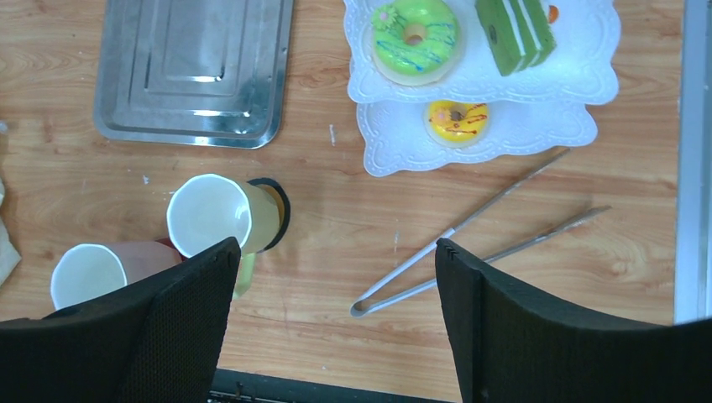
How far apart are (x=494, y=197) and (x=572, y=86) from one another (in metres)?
0.14

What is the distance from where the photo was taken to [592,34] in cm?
26.4

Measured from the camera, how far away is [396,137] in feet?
1.38

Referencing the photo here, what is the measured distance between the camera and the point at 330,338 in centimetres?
42.2

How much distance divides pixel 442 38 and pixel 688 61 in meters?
0.33

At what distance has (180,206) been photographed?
342 mm

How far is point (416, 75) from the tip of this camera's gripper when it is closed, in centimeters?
17.6

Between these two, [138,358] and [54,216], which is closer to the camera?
[138,358]

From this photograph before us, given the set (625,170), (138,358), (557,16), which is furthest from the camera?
(625,170)

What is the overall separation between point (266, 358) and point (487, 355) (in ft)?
1.30

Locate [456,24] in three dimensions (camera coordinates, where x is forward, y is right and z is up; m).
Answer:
(0.265, 0.077, 0.129)

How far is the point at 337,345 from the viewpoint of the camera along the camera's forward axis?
420mm

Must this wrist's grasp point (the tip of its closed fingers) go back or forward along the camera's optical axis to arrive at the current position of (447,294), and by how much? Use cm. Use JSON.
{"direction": "back", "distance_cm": 2.1}

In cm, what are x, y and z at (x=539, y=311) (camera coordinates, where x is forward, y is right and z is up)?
(7.4, 3.9, -2.3)

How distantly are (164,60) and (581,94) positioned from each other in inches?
18.80

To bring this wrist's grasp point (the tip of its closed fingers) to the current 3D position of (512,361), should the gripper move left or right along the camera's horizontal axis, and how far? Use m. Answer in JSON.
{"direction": "right", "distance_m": 0.041}

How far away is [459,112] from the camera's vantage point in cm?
38.5

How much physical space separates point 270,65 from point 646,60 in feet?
1.40

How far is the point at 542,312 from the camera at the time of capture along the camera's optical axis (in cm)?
7.3

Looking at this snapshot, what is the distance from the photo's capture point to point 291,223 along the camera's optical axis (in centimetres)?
43.7

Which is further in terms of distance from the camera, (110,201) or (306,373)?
(110,201)

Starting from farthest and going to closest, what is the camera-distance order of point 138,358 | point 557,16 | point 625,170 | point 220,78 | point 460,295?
point 220,78, point 625,170, point 557,16, point 460,295, point 138,358

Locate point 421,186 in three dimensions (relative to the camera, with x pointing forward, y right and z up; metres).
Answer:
(0.417, 0.079, 0.014)

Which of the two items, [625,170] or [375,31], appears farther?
[625,170]

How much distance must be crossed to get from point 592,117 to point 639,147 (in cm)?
5.7

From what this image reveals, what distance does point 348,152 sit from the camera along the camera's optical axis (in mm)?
432

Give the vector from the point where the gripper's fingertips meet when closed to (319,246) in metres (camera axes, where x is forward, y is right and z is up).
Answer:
(0.281, -0.034, -0.036)
